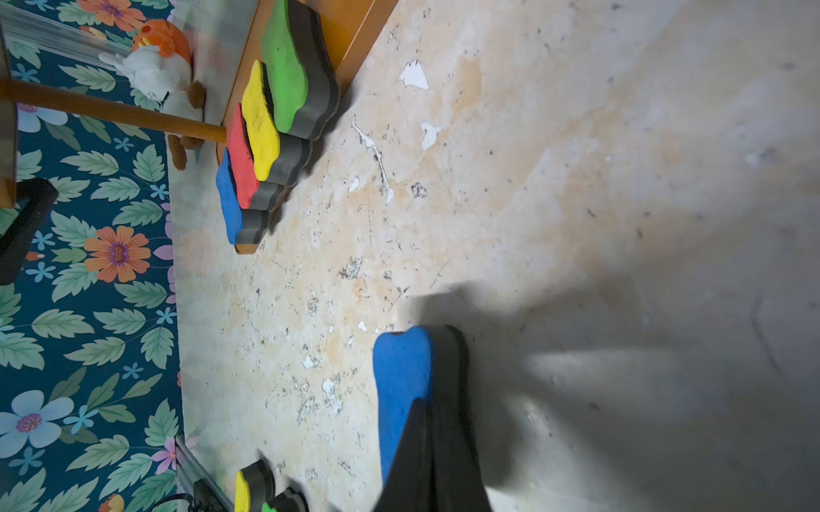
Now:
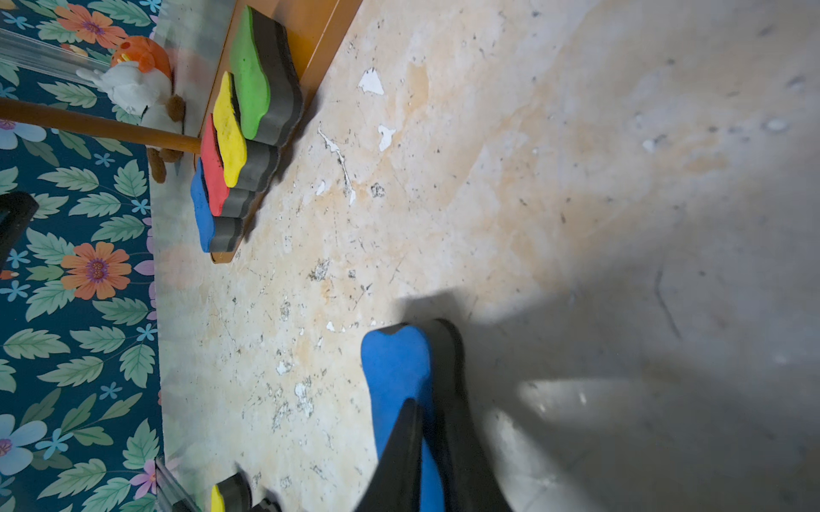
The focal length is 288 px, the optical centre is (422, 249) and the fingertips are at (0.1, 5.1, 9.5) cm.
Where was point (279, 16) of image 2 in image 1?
[313, 3]
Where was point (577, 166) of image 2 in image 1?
[660, 177]
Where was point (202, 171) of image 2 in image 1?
[229, 162]
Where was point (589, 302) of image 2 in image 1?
[667, 326]
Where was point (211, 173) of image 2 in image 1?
[240, 164]
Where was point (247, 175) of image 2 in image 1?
[278, 168]
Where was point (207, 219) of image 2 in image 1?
[235, 212]
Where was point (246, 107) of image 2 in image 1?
[280, 99]
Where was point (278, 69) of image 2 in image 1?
[313, 60]
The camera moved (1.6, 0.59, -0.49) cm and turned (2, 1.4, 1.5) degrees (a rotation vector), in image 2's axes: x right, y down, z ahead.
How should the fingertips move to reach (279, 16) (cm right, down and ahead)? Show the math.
In image 1: (313, 3)
Lens distortion: small
Without the rotation = (313, 3) rotated by (-2, -1.4, -1.5) degrees = (302, 21)
Disparity in x = 302 - 279 = 23 px
Pixels from centre = 302 - 422 = -120 px
Depth = (focal length * move right - pixels from centre * move ahead) / disparity = (288 * 1.6 - (-120) * (-0.49)) / 23 = (460.8 - 58.8) / 23 = 402 / 23 = 17.5 cm
Right of the camera: about -8.8 cm
Down from the camera: about -13.3 cm
Offset = (right, down, depth) - fingertips = (-8.8, -13.3, 17.5) - (0.1, 5.1, 9.5) = (-8.9, -18.4, 8.0) cm
Would the fingertips close on that exact spot? no
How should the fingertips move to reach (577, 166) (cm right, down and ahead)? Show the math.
In image 1: (660, 177)
Lens distortion: small
Without the rotation = (660, 177) rotated by (-2, -1.4, -1.5) degrees = (645, 183)
Disparity in x = 645 - 577 = 68 px
Pixels from centre = 645 - 422 = 223 px
Depth = (focal length * move right - pixels from centre * move ahead) / disparity = (288 * 1.6 - 223 * (-0.49)) / 68 = (460.8 - (-109.27)) / 68 = 570.07 / 68 = 8.4 cm
Right of the camera = (x - centre x) * depth / focal length = (577 - 422) * 8.4 / 288 = 4.5 cm
Down from the camera = (y - centre y) * depth / focal length = (166 - 249) * 8.4 / 288 = -2.4 cm
Offset = (right, down, depth) - fingertips = (4.5, -2.4, 8.4) - (0.1, 5.1, 9.5) = (4.4, -7.5, -1.1) cm
Would the fingertips close on that exact spot? no
